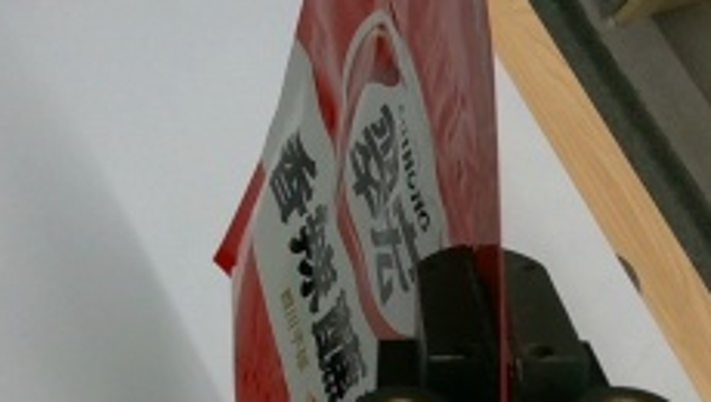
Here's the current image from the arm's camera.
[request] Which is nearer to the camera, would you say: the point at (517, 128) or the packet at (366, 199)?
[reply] the packet at (366, 199)
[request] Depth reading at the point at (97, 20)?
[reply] 42.2 centimeters
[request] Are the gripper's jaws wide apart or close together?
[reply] The gripper's jaws are close together.
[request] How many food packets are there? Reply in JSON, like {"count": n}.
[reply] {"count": 1}
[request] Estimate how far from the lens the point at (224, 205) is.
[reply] 39.3 centimeters
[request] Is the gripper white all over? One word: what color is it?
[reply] Black
